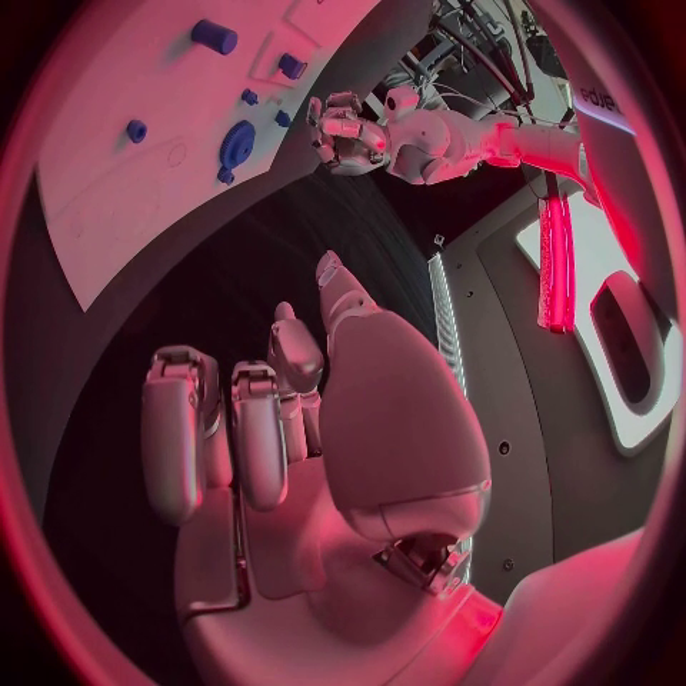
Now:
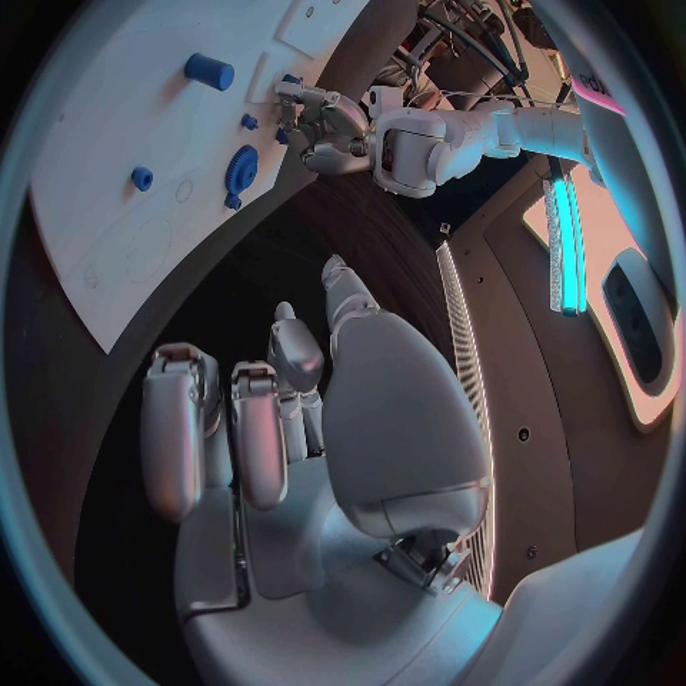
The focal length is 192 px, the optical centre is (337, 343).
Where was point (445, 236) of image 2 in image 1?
[438, 248]
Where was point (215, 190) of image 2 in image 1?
[208, 161]
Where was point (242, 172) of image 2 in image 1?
[237, 146]
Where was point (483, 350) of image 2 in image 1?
[469, 363]
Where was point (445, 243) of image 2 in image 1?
[437, 255]
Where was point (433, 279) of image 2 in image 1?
[424, 288]
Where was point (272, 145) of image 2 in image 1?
[270, 125]
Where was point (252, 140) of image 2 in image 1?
[250, 116]
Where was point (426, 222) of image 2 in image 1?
[421, 231]
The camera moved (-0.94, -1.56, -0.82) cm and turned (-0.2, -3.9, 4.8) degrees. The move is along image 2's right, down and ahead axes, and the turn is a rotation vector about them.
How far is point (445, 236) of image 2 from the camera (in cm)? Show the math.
Match in image 1: (438, 248)
Lens distortion: too large to triangulate
Depth: about 236.8 cm
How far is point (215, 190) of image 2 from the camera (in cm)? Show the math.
Match in image 1: (208, 161)
Lens distortion: too large to triangulate
Depth: about 19.0 cm
